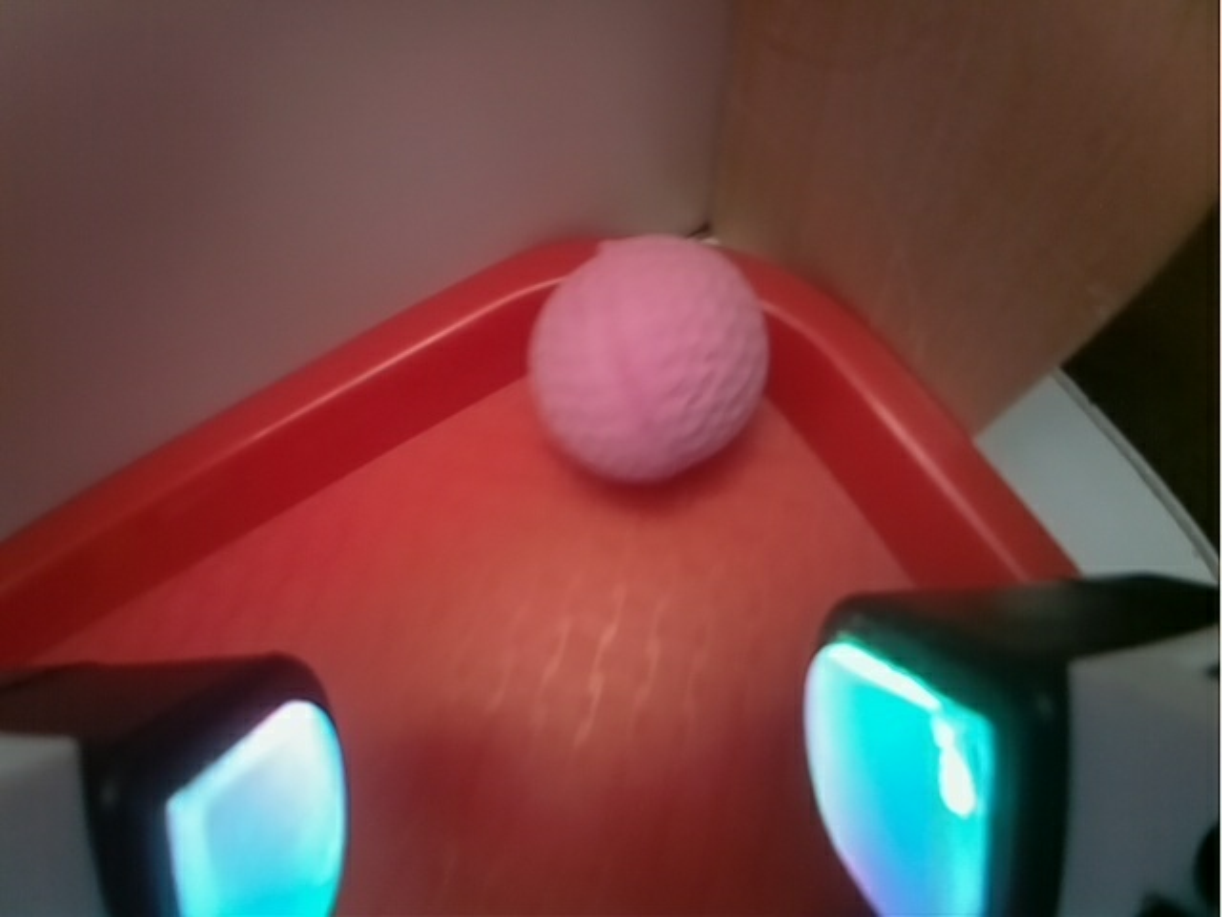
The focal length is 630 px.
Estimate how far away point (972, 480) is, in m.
0.096
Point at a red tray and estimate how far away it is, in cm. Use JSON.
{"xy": [562, 658], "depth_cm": 11.1}
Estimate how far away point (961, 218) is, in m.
0.081
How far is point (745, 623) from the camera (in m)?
0.111
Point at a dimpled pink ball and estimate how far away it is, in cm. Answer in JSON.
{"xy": [652, 339], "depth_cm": 8.7}
